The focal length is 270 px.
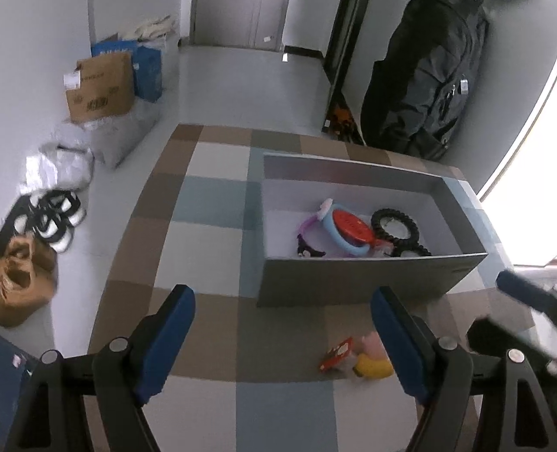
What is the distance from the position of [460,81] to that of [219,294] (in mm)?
542

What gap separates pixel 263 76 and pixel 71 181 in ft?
4.438

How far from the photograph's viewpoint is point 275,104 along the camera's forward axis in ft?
4.290

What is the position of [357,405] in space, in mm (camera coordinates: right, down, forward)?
(53, 121, 144)

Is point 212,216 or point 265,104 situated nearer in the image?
point 212,216

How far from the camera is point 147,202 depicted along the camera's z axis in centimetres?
22.5

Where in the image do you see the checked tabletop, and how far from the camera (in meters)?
[213,238], 0.214 meters

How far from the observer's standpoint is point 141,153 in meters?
0.905

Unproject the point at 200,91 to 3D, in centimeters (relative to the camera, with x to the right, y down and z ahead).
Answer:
(-43.5, -74.8, 131.0)

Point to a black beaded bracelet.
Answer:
(395, 230)

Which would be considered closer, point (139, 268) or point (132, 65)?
point (139, 268)

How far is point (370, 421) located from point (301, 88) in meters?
1.698

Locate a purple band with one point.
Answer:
(308, 230)

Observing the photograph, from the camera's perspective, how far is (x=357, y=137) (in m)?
1.072

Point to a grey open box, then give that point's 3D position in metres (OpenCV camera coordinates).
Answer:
[369,280], at (0.059, 0.035, 0.165)

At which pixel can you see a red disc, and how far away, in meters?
(349, 230), 0.212 meters

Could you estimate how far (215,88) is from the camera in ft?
4.444

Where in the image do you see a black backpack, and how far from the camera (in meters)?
(429, 74), 0.389 meters

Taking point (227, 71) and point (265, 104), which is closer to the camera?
point (265, 104)

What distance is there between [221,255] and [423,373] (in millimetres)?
170

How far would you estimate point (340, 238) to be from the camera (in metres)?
0.205

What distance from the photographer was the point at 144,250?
194 millimetres

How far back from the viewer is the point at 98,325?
148mm
